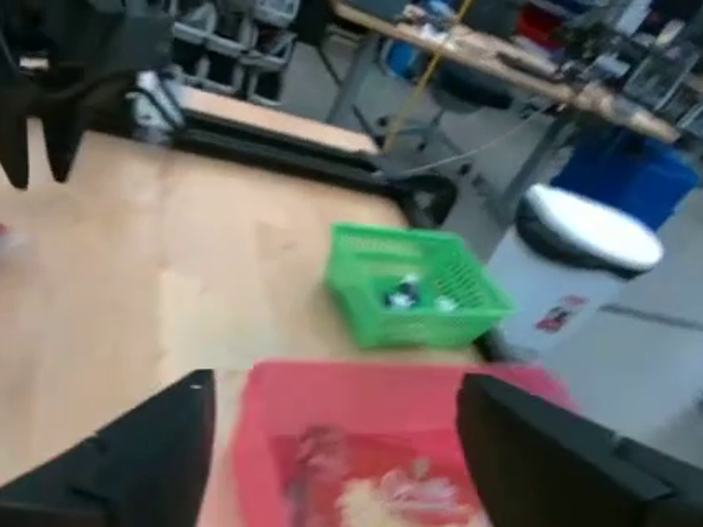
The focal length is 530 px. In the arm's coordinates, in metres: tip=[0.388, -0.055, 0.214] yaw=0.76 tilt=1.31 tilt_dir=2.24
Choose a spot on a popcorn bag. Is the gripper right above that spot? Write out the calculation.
Popcorn bag: pixel (366, 521)
Going straight down, the gripper lands: below the picture
Error right in the picture ≈ 0.094 m
Error up in the picture ≈ 0.084 m
Picture right, in the arm's axes = (cos(yaw), sin(yaw)) = (cos(0.76), sin(0.76)) = (0.725, 0.689)
Picture up, in the arm's axes = (-sin(yaw), cos(yaw)) = (-0.689, 0.725)
Move = error right × picture right + error up × picture up = 0.094 × (0.725, 0.689) + 0.084 × (-0.689, 0.725) = (0.010, 0.126) m
Goal = tip + move = (0.388, -0.055) + (0.010, 0.126) = (0.398, 0.071) m
Length of the move = √(0.010² + 0.126²) = 0.126 m
Lined up (within 0.02 m)? 0.126 ≥ 0.02, so no
